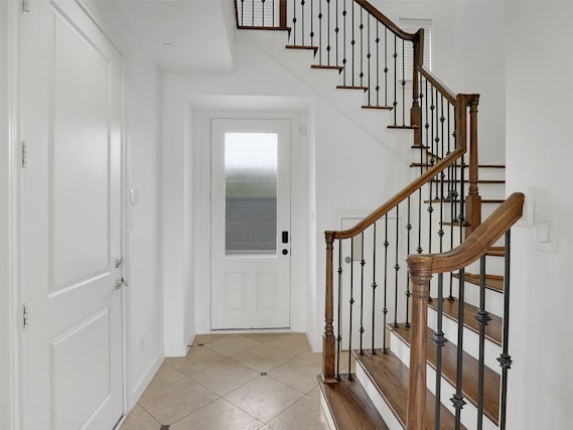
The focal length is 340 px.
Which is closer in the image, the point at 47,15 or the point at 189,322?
the point at 47,15

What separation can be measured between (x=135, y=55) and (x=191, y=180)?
135 centimetres

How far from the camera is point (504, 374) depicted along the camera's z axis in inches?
44.2

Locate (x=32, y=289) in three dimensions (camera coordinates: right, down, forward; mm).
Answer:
(-991, 291, 1289)

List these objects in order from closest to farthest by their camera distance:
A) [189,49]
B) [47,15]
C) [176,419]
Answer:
[47,15] → [176,419] → [189,49]

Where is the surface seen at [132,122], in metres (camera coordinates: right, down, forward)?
(-1.09, -0.65, 2.34)

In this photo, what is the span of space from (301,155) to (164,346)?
233 cm

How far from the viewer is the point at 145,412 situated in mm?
2208

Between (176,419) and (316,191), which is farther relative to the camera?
(316,191)

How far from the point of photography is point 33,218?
4.23 feet

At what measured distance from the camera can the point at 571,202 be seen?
3.17 ft

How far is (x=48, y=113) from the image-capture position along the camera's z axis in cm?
139

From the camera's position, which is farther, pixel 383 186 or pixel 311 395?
pixel 383 186

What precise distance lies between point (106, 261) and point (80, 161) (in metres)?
0.60

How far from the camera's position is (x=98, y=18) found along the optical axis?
5.92 ft

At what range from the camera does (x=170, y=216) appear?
3.05 metres

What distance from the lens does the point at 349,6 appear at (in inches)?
153

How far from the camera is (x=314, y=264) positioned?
10.5 feet

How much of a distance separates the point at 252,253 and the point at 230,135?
1307 millimetres

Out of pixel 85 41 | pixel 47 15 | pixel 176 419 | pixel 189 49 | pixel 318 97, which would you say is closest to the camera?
pixel 47 15

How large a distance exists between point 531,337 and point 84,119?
2.09 metres

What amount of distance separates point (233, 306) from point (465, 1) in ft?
14.7

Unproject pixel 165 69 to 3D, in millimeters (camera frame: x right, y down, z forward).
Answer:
(-1070, -1280, 2942)
